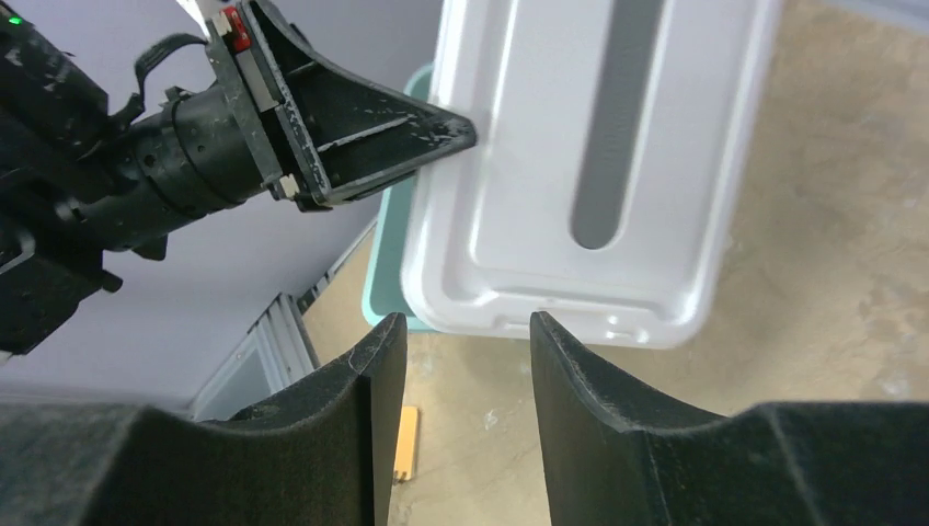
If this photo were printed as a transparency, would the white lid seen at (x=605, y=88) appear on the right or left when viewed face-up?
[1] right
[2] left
1

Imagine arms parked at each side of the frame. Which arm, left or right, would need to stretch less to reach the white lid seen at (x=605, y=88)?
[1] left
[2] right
2

